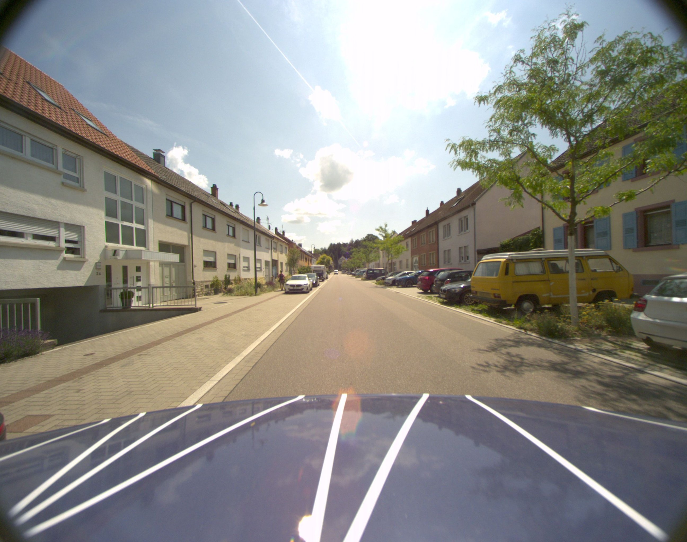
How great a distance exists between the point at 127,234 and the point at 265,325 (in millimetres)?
9721

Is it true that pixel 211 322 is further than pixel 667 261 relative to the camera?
No

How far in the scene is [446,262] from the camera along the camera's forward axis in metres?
28.0

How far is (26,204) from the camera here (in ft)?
25.2

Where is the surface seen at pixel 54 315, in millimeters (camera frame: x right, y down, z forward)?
(-11810, 1704, 9811)

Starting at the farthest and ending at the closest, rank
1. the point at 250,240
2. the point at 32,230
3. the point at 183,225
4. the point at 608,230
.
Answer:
the point at 250,240 > the point at 183,225 > the point at 608,230 > the point at 32,230

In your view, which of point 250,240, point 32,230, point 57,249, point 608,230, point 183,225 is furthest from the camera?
point 250,240

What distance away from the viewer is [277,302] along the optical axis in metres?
13.2

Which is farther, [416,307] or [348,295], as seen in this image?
[348,295]

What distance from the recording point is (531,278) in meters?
7.54

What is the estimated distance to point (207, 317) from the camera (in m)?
9.21

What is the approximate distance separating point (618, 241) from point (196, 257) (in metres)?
23.0

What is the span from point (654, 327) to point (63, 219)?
16172mm

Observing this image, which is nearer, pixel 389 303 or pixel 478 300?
pixel 478 300

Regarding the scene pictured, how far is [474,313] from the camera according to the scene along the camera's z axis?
876 centimetres

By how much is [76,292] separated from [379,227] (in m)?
24.6

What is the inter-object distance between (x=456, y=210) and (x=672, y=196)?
52.5 feet

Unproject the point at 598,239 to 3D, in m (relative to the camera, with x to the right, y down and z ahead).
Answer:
(12.01, -1.63, 11.42)

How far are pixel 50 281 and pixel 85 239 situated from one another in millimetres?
2006

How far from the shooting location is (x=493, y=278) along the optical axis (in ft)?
28.5

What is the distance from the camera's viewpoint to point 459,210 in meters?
23.5

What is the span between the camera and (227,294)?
1726 centimetres

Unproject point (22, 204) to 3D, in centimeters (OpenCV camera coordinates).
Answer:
(-1012, -216, 757)
